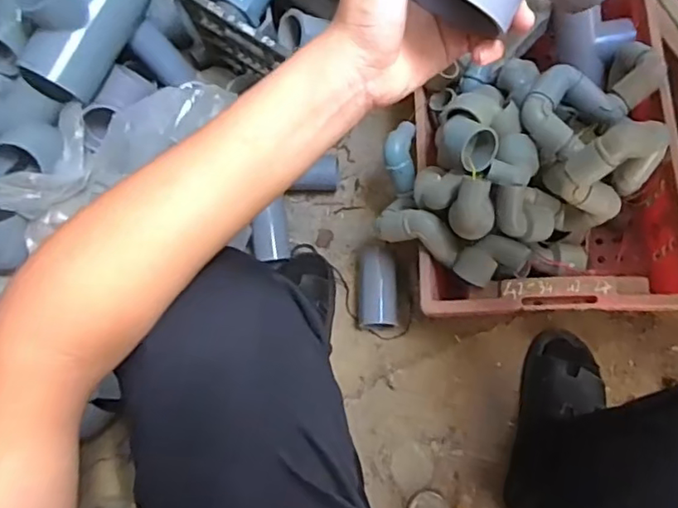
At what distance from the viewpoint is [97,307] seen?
31.4 cm

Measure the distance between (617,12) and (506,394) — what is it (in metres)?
0.582

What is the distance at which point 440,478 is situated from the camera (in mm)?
797

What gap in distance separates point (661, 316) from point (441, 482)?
40.4 centimetres

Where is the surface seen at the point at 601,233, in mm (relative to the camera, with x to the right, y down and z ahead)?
(402, -31, 824)

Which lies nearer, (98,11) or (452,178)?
(452,178)

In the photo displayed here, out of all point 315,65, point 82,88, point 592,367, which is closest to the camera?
point 315,65

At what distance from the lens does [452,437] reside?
0.806 metres

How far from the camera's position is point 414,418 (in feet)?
2.699

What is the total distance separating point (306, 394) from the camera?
38.8 centimetres

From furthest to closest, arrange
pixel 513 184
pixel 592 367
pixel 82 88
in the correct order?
pixel 82 88
pixel 592 367
pixel 513 184

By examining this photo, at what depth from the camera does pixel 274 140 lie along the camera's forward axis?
330mm

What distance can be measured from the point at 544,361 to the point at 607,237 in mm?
214

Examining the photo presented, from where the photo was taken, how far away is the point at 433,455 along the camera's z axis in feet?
2.646

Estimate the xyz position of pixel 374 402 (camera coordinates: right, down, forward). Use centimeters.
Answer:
(5.5, 21.8, 83.6)

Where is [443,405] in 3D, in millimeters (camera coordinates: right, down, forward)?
(156, 222, 821)

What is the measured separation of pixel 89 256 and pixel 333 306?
1.903 feet

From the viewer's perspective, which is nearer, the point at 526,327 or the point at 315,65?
the point at 315,65

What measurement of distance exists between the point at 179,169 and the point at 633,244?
0.709m

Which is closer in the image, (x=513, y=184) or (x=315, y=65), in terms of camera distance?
(x=315, y=65)

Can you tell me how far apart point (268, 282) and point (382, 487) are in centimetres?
53.9

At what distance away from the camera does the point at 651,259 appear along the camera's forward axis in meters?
0.777

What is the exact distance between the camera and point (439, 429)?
812 mm
